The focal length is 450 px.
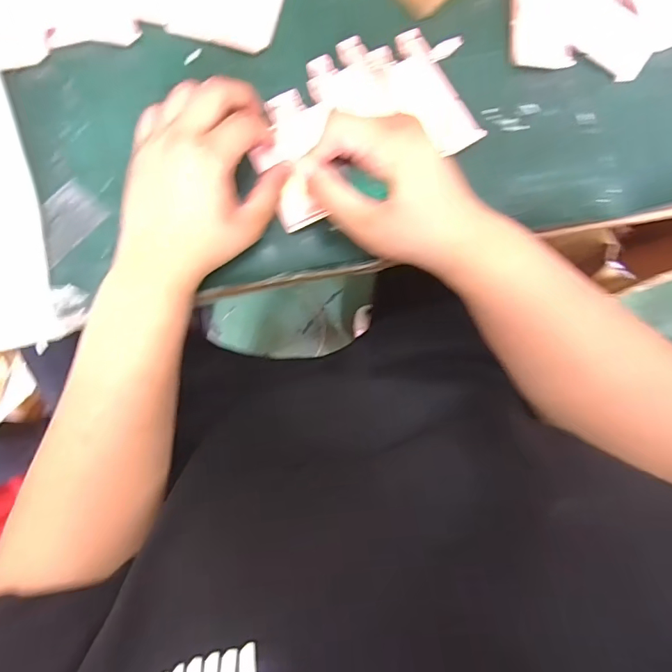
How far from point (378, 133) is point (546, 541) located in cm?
23.5

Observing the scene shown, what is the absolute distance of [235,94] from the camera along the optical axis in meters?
0.312

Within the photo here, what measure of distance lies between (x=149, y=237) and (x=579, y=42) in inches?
15.11

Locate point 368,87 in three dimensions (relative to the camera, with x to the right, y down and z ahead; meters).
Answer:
(0.025, -0.201, 0.357)

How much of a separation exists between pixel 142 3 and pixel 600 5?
37.8cm

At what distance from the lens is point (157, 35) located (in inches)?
13.51

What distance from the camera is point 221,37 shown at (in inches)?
13.77

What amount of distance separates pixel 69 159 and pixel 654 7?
1.627ft

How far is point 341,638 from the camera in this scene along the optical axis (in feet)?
0.651

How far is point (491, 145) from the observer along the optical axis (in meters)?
0.376

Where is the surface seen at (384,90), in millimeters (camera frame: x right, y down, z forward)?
(37, -198, 357)

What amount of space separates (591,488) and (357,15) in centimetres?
38.3

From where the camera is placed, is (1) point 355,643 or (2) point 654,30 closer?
(1) point 355,643

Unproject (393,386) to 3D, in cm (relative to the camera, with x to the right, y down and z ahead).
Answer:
(4.7, 4.2, 39.7)

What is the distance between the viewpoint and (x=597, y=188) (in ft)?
1.263

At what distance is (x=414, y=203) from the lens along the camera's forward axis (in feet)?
0.927

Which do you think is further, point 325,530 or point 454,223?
point 454,223

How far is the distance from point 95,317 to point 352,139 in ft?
0.697

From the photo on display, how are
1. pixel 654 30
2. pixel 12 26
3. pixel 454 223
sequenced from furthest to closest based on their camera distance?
pixel 654 30 > pixel 12 26 > pixel 454 223

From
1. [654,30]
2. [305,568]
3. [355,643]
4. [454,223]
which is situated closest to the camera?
[355,643]

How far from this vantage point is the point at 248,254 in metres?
0.357

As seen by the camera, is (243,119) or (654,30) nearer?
(243,119)

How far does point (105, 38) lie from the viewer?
1.115 ft
